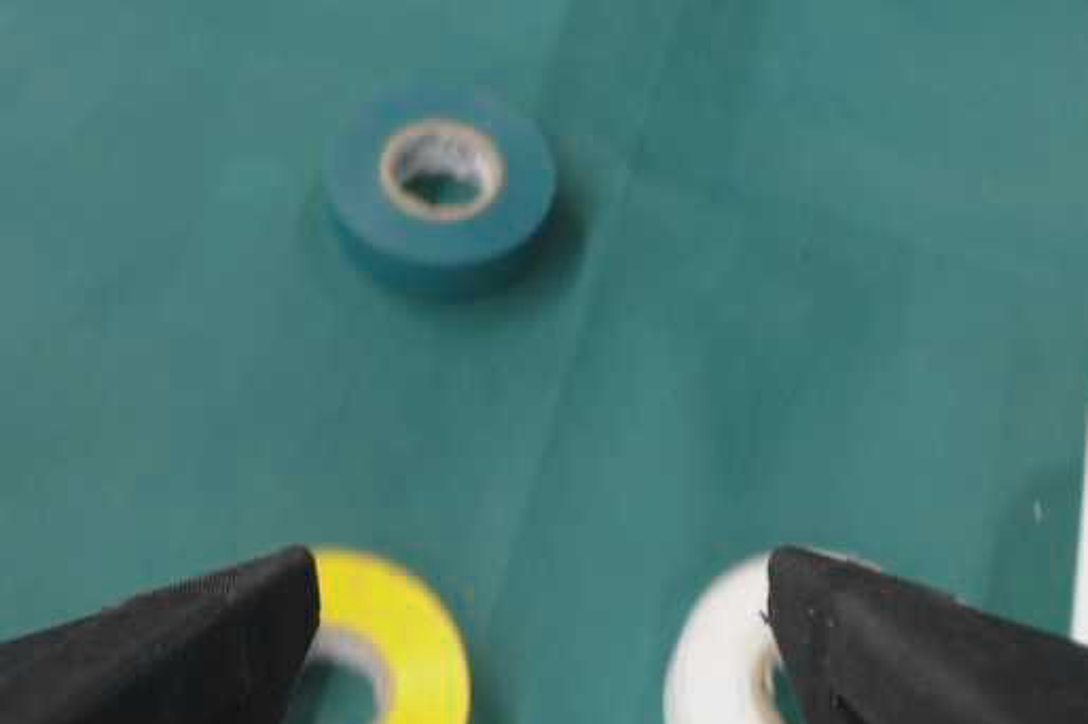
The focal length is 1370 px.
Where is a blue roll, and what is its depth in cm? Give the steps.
Pixel: (441, 178)
Endpoints: (327, 191), (553, 191)
Apparent span = 553 − 327 = 226 px
Physical span ≈ 6.9 cm
Distance = focal length × physical span / apparent span = 1370 × 6.9 / 226 = 41.8 cm
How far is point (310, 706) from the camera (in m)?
0.353
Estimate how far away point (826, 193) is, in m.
0.457
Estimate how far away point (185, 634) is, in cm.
11.6
